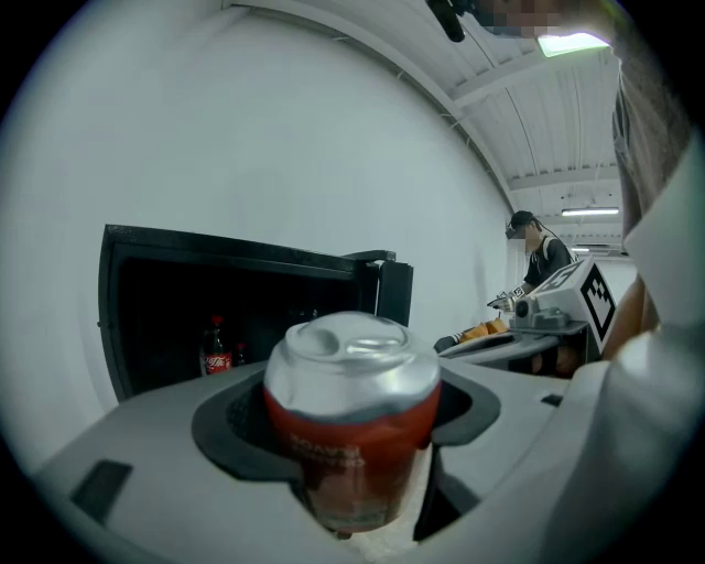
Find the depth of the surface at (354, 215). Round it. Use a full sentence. The depth of the surface at (354, 215) is 0.68 m.
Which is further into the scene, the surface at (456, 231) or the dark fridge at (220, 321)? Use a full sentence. Comparing the surface at (456, 231) with the dark fridge at (220, 321), the object at greater depth is the surface at (456, 231).
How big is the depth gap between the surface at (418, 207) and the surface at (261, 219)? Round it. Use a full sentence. Seen from the camera, the surface at (418, 207) lies further off than the surface at (261, 219) by about 0.41 m.
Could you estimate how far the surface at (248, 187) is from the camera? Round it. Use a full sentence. The distance between the camera and the surface at (248, 187) comes out to 0.45 m.
